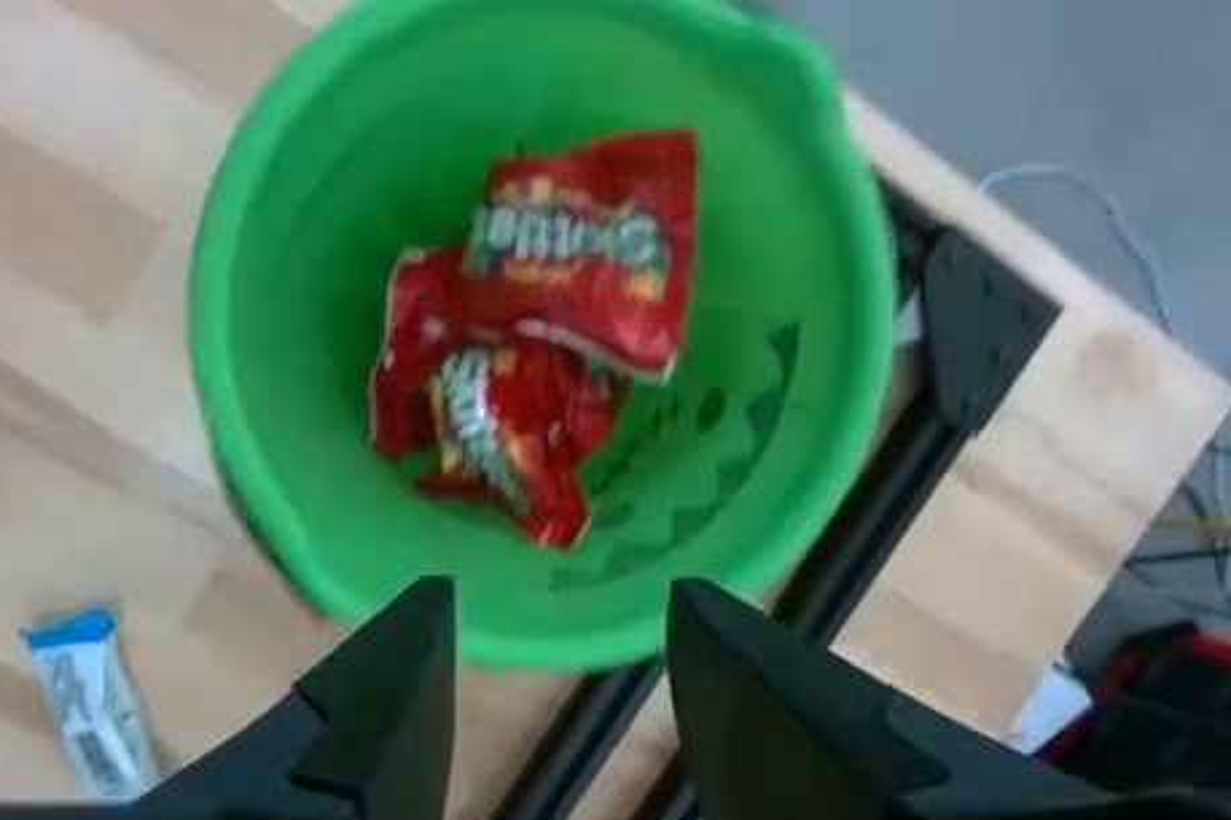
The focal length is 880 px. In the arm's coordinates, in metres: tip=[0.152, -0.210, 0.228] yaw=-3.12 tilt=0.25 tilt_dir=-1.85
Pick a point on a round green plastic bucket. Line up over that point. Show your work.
Round green plastic bucket: at (431, 84)
Where the gripper would land: (497, 474)
Gap right in the image ≈ -0.019 m
Gap up in the image ≈ 0.105 m
Image right, in the arm's axes = (cos(yaw), sin(yaw)) = (cos(-3.12), sin(-3.12)) = (-1.000, -0.022)
Image up, in the arm's axes = (-sin(yaw), cos(yaw)) = (0.022, -1.000)
Move = gap right · image right + gap up · image up = -0.019 · (-1.000, -0.022) + 0.105 · (0.022, -1.000) = (0.021, -0.105) m
New position = tip + move = (0.152, -0.210) + (0.021, -0.105) = (0.173, -0.315) m
Distance to move = √(0.021² + (-0.105)²) = 0.107 m
Lined up before moving (within 0.02 m)? 0.107 ≥ 0.02, so no
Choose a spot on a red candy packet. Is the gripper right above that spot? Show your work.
Red candy packet: at (579, 254)
Where the gripper would land: (497, 474)
Gap right in the image ≈ 0.022 m
Gap up in the image ≈ 0.065 m
Image right, in the arm's axes = (cos(yaw), sin(yaw)) = (cos(-3.12), sin(-3.12)) = (-1.000, -0.022)
Image up, in the arm's axes = (-sin(yaw), cos(yaw)) = (0.022, -1.000)
Move = gap right · image right + gap up · image up = 0.022 · (-1.000, -0.022) + 0.065 · (0.022, -1.000) = (-0.021, -0.065) m
New position = tip + move = (0.152, -0.210) + (-0.021, -0.065) = (0.131, -0.275) m
Distance to move = √((-0.021)² + (-0.065)²) = 0.068 m
Lined up (within 0.02 m)? 0.068 ≥ 0.02, so no
